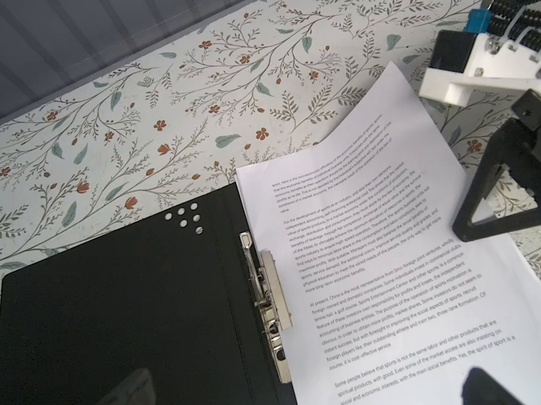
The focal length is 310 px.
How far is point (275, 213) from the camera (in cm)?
33.3
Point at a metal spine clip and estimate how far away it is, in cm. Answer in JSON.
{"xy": [270, 303], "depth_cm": 29.1}
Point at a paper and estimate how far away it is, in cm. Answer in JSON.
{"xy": [413, 305], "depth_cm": 27.8}
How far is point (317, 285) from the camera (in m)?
0.297
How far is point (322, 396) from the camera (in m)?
0.258
